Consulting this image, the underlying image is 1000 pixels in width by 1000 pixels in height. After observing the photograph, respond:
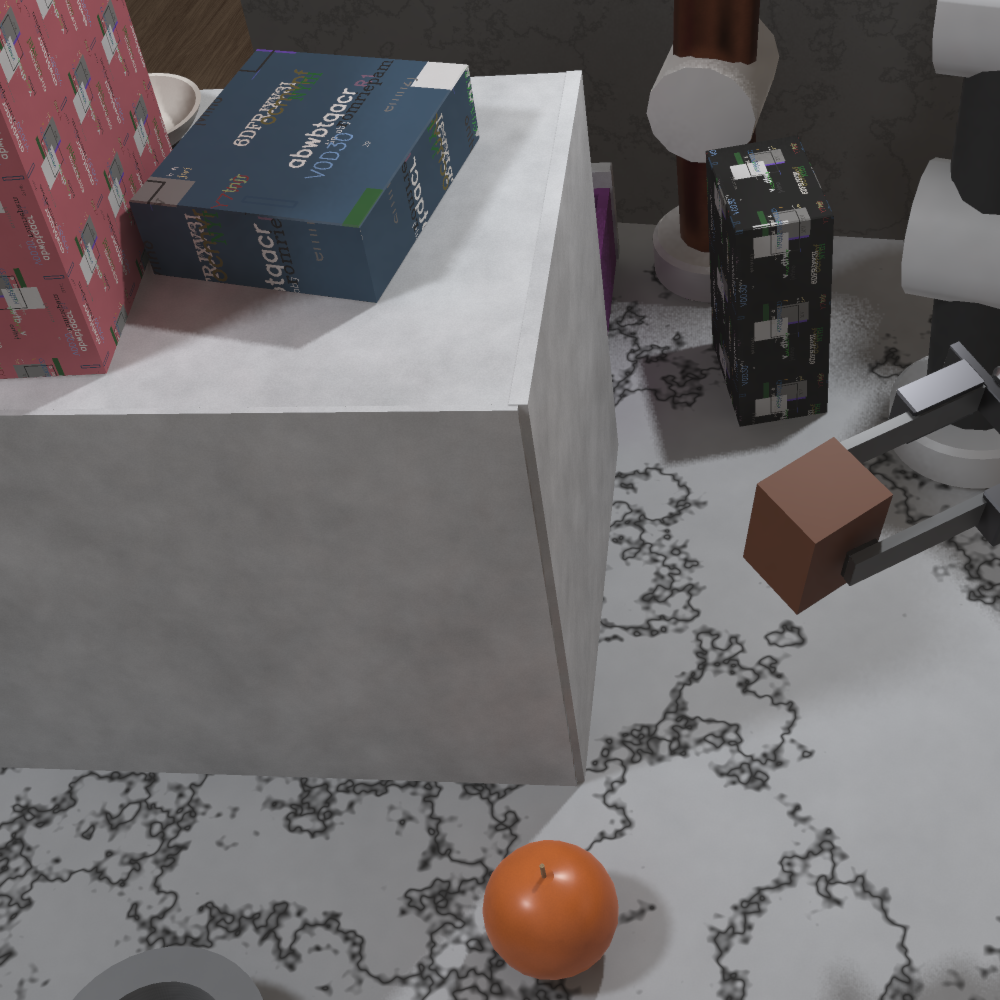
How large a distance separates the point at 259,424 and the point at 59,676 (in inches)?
10.13

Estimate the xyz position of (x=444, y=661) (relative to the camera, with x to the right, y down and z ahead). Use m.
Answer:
(-0.030, 0.087, 0.833)

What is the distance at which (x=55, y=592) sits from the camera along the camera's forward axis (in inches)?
32.70

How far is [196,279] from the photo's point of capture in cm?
79.2

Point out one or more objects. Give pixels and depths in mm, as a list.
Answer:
- box [309,173]: 765 mm

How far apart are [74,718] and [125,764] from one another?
0.162ft

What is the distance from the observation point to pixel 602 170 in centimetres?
117.5

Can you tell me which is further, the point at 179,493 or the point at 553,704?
the point at 553,704

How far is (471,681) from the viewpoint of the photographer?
842 millimetres

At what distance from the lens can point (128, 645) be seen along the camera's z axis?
2.812 feet

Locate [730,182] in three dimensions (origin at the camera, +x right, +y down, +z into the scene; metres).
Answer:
(0.151, -0.208, 1.014)

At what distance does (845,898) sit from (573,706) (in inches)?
6.99

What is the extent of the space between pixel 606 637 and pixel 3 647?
0.363 meters

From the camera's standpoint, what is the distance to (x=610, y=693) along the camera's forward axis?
947mm

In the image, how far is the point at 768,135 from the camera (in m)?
1.400

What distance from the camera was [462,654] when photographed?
82.6 centimetres

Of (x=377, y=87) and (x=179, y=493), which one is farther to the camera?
(x=377, y=87)

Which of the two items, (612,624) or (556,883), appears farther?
(612,624)
